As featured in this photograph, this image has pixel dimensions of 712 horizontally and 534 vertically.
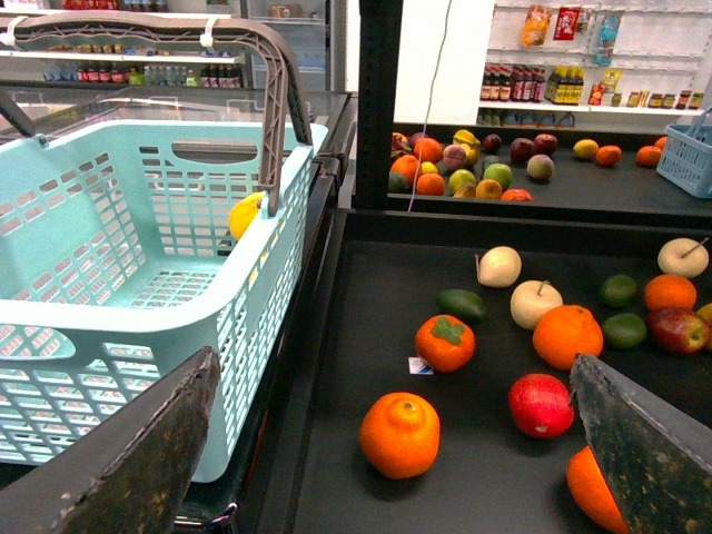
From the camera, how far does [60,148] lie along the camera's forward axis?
0.45 metres

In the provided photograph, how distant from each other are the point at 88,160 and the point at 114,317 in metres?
0.37

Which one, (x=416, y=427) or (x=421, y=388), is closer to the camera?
(x=416, y=427)

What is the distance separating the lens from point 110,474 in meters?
0.06

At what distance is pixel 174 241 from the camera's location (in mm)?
589

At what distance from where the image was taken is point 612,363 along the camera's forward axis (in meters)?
0.69

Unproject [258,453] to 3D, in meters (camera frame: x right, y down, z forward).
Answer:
(-0.084, 0.159, 0.386)

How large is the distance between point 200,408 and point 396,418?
41.5cm

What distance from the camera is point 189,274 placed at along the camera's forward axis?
1.919ft

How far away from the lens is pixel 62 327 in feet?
0.64

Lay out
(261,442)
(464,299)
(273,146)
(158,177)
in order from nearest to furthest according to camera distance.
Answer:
(273,146)
(261,442)
(158,177)
(464,299)

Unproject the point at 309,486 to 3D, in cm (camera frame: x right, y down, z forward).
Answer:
(-5.1, 24.1, 49.6)

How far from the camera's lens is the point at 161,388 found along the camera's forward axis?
8.0 centimetres

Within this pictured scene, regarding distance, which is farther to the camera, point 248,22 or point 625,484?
point 248,22

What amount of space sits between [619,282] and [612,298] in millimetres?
35

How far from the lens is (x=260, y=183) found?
293 millimetres

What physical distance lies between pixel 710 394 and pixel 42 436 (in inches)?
31.60

